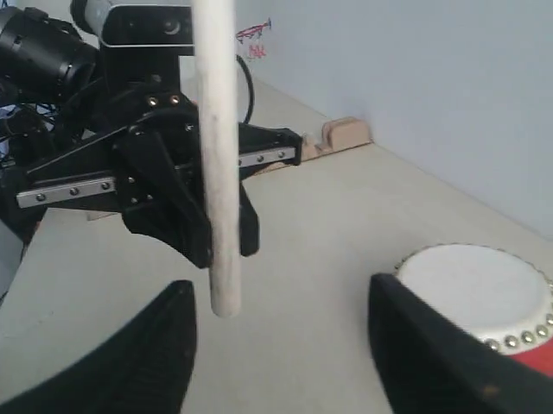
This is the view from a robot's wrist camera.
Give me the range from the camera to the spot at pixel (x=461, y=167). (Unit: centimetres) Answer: roughly 64.3 centimetres
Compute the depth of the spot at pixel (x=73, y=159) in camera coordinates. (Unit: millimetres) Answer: roughly 211 millimetres
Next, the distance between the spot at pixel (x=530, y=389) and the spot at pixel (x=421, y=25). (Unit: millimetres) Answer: roughly 673 millimetres
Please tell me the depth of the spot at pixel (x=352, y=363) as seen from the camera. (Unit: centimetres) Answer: roughly 41.0 centimetres
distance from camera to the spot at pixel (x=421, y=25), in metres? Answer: roughly 0.649 metres
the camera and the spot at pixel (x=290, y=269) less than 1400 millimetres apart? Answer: yes
